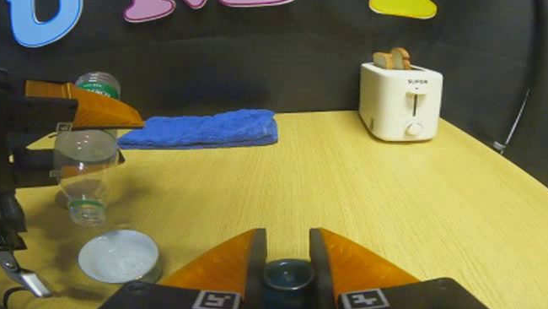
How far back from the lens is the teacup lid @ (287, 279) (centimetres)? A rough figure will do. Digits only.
11
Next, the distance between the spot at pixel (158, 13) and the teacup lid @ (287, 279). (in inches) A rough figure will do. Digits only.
25
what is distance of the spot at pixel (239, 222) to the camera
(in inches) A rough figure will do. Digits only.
12
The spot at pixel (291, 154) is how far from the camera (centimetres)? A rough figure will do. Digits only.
48
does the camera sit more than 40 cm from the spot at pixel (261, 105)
yes
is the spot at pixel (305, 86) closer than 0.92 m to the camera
yes
